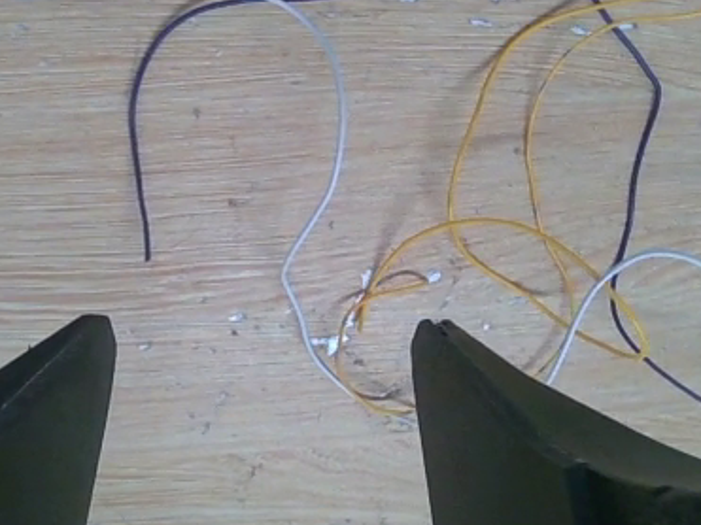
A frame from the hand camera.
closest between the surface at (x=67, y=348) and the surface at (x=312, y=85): the surface at (x=67, y=348)
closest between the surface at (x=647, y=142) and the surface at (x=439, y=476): the surface at (x=439, y=476)
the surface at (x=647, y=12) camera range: 27.0 centimetres
